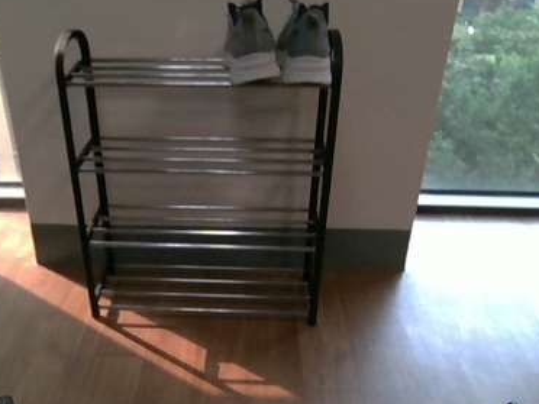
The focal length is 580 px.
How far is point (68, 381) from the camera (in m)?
1.02
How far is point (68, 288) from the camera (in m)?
1.28
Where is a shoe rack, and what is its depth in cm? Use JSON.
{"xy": [199, 274], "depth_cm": 134.2}
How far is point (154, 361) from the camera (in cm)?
107.4
